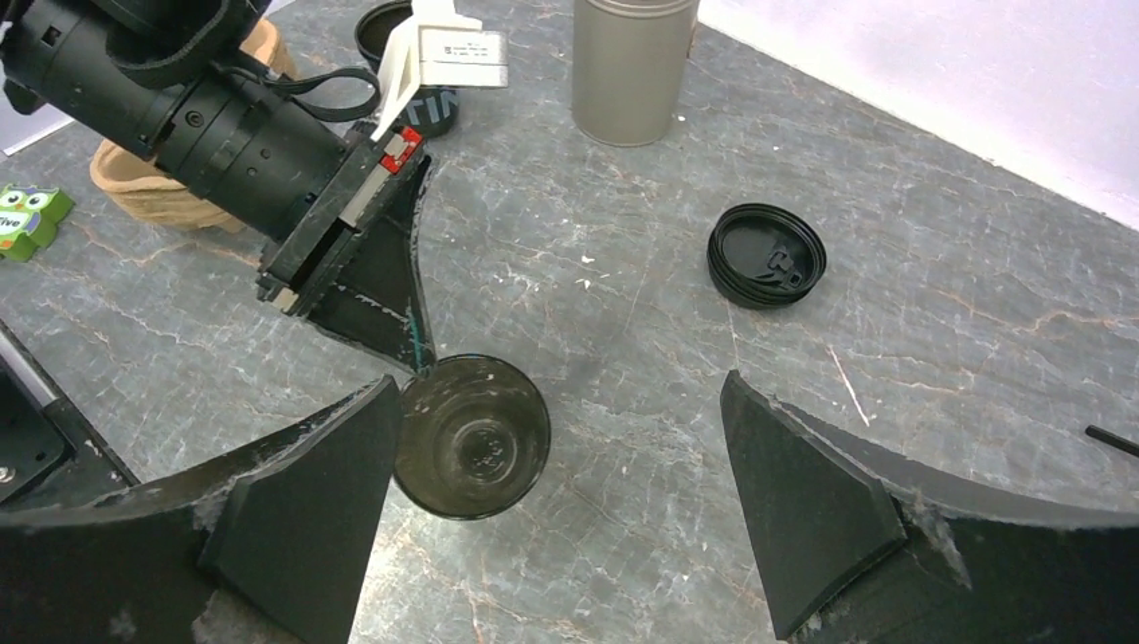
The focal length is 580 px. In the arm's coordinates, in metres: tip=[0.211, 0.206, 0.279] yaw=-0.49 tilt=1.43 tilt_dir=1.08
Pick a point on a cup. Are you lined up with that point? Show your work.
Cup: pixel (472, 436)
Spot straight below the gripper: (560, 559)
Offset right in the image ≈ -0.047 m
Offset up in the image ≈ 0.046 m
Image right, in the arm's axes = (cos(yaw), sin(yaw)) = (cos(-0.49), sin(-0.49)) = (0.882, -0.471)
Image up, in the arm's axes = (-sin(yaw), cos(yaw)) = (0.471, 0.882)
Move = offset right · image right + offset up · image up = -0.047 · (0.882, -0.471) + 0.046 · (0.471, 0.882) = (-0.020, 0.063) m
New position = tip + move = (0.211, 0.206) + (-0.020, 0.063) = (0.191, 0.269) m
Length of the move = √((-0.020)² + 0.063²) = 0.066 m
Lined up (within 0.02 m)? 0.066 ≥ 0.02, so no
